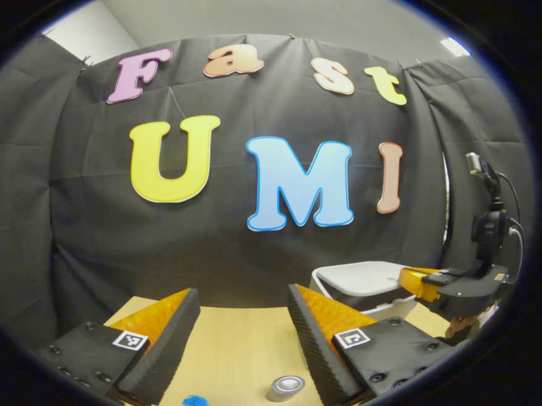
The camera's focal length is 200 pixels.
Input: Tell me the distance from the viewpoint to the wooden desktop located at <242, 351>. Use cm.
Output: Roughly 41.2 cm.
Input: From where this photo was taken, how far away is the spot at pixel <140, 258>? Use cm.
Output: Roughly 58.5 cm.
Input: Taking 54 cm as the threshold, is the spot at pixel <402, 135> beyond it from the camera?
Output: Yes.
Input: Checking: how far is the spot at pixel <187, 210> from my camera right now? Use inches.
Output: Roughly 24.0 in.
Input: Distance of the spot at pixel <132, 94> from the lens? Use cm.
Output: Roughly 55.6 cm.
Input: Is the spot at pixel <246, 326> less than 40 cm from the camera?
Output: No.
